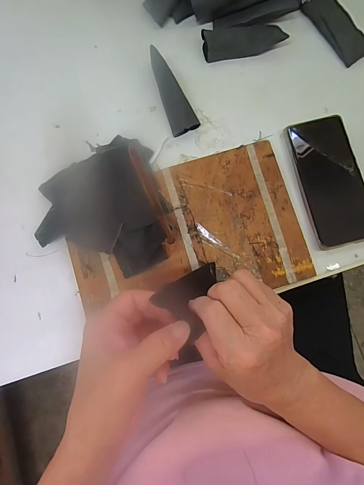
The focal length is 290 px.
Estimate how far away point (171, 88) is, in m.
0.350
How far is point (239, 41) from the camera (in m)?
0.364
